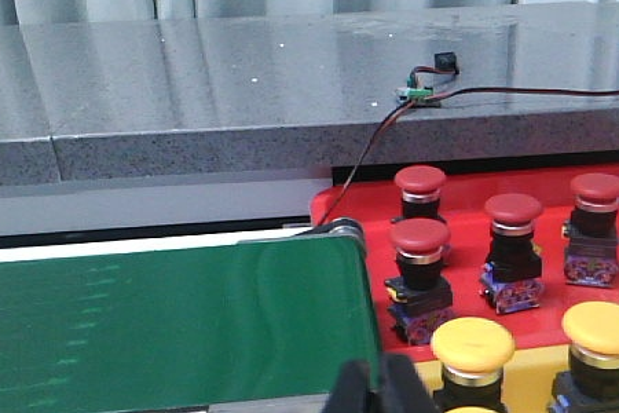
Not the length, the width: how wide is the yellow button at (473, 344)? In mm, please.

37mm

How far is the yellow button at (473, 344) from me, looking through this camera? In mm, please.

306mm

